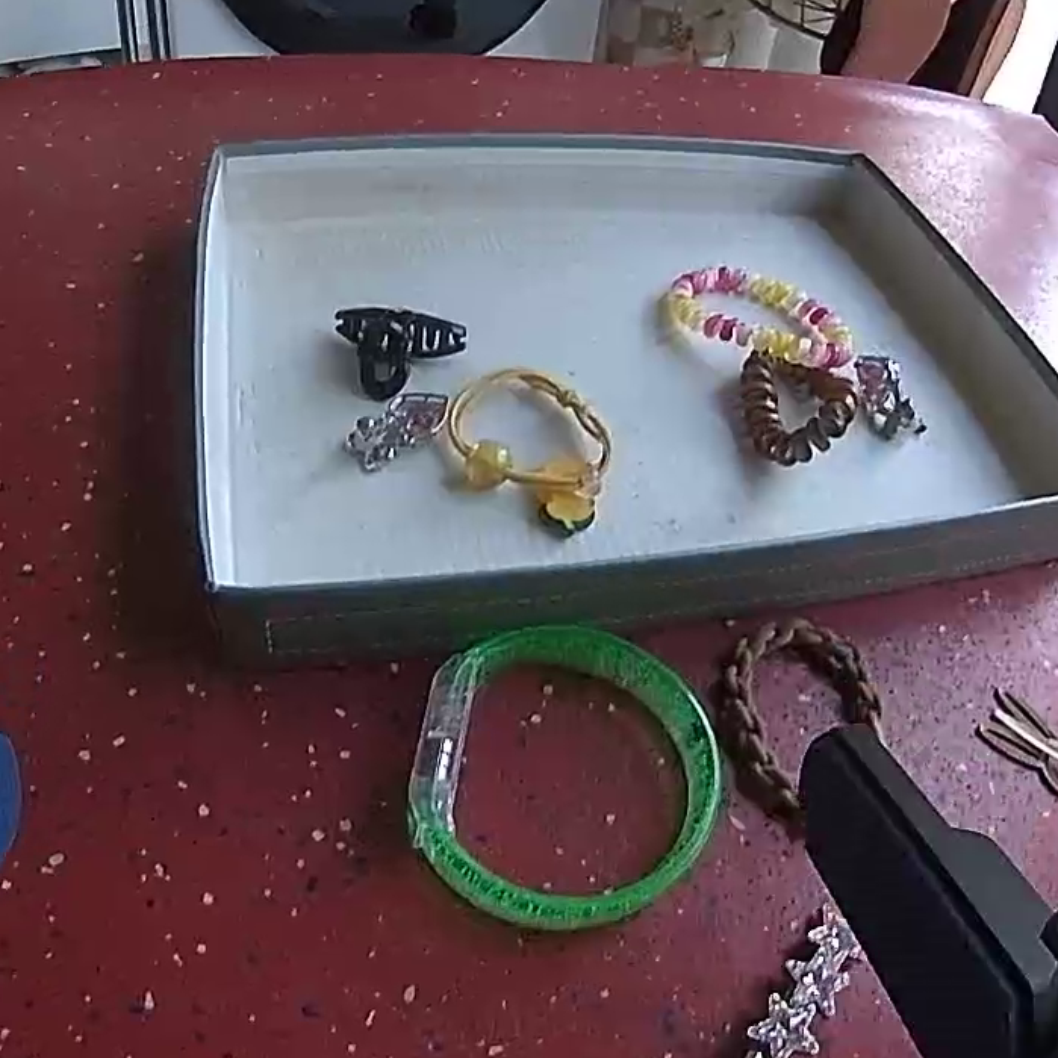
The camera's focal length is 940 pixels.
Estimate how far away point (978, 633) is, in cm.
24.1
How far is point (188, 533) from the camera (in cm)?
25.8
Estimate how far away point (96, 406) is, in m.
0.292
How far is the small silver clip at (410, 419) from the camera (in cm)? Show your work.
Real span ≈ 3.4 cm
Opposite edges: (348, 453), (447, 400)
Span in the image = sqrt((447 - 348)^2 + (453 - 400)^2) = 112 px
Depth = focal length * real span / span in the image = 940 * 3.4 / 112 = 28.5 cm
